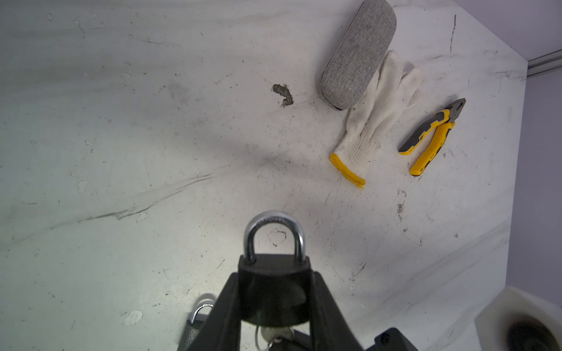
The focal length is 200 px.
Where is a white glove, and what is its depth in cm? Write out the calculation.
Pixel: (391, 94)
Edge pixels: (341, 172), (402, 75)
Size in the image = sqrt((402 - 341)^2 + (172 - 75)^2) = 115 px
True size ≈ 17.1 cm
Depth = focal length * true size / size in the image = 200 * 17.1 / 115 = 29.7 cm
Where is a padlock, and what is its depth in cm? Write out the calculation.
Pixel: (274, 277)
Edge pixels: (238, 268), (311, 268)
Size in the image = 311 - 238 = 73 px
True size ≈ 3.1 cm
Depth = focal length * true size / size in the image = 200 * 3.1 / 73 = 8.5 cm
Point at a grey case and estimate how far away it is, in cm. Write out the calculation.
Pixel: (354, 62)
Edge pixels: (339, 42), (379, 64)
Size in the image = sqrt((379 - 339)^2 + (64 - 42)^2) = 46 px
True size ≈ 5.9 cm
Depth = focal length * true size / size in the image = 200 * 5.9 / 46 = 25.7 cm
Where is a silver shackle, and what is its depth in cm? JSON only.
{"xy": [268, 217], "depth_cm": 8.3}
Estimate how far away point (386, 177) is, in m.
0.31
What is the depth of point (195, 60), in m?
0.22
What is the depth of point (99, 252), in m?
0.19
